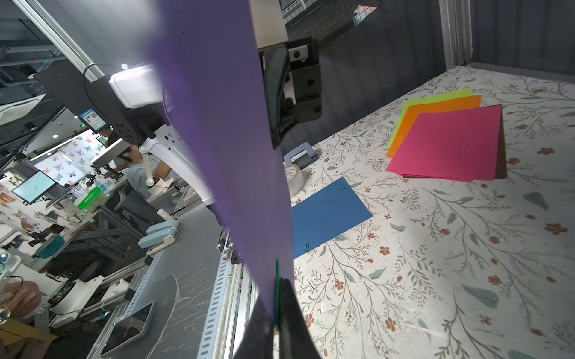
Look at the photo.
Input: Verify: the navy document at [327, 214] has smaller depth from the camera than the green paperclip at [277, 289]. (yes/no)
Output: No
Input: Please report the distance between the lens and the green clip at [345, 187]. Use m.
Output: 0.504 m
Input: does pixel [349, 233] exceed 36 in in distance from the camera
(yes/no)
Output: No
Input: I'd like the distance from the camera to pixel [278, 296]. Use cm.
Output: 8.7 cm
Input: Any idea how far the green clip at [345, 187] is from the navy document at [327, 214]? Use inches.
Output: 3.3 in
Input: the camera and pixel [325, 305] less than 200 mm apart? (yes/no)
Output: No
